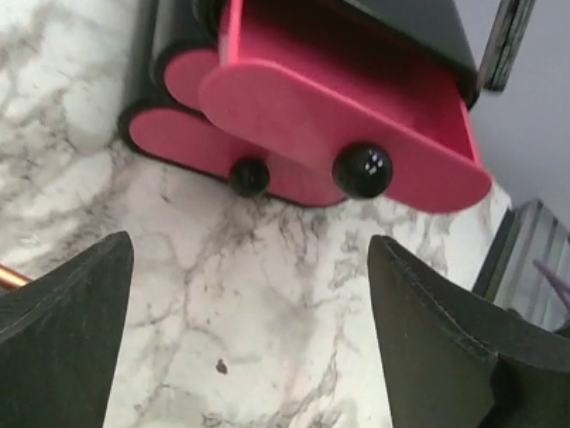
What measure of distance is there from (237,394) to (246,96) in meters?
0.20

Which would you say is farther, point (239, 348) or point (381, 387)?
point (381, 387)

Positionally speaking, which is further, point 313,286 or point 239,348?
point 313,286

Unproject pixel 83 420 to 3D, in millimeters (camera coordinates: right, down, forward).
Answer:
(-41, 42, 114)

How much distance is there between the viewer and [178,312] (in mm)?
360

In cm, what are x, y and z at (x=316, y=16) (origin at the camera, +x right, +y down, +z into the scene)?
(2.1, -12.9, 35.3)

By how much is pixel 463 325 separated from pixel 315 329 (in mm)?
338

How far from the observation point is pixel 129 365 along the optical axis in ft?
1.07

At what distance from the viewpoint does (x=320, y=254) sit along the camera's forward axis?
0.46 m

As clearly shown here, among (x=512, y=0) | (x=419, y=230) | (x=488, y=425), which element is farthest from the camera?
(x=419, y=230)

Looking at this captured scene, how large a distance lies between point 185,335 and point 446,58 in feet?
0.77

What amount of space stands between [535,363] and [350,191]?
212mm

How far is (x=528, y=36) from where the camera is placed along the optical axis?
0.62 metres

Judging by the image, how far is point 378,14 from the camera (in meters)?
0.30

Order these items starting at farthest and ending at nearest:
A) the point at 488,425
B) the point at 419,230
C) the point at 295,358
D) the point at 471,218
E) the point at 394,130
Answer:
the point at 471,218 → the point at 419,230 → the point at 295,358 → the point at 394,130 → the point at 488,425

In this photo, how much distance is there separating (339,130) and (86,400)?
194 millimetres

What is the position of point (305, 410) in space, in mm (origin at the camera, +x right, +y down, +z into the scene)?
(14, 132, 383)

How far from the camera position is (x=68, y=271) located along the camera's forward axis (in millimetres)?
114

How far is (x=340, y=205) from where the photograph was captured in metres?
0.50

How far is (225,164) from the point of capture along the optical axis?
405 millimetres

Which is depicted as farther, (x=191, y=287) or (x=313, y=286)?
(x=313, y=286)

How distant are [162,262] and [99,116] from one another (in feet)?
0.38

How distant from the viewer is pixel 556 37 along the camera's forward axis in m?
0.60
